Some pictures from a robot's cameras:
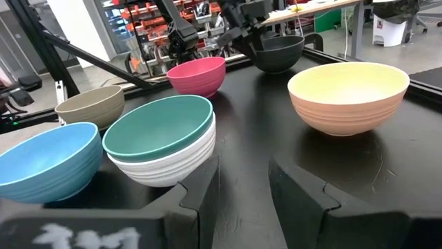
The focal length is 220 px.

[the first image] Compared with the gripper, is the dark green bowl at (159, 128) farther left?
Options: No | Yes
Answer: Yes
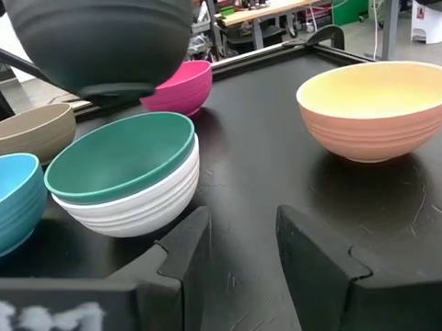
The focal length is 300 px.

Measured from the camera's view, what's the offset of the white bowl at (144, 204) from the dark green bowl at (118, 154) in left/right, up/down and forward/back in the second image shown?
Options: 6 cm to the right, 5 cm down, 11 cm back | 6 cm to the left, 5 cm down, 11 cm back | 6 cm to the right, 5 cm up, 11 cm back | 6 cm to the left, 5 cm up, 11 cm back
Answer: 6 cm to the right, 5 cm down, 11 cm back
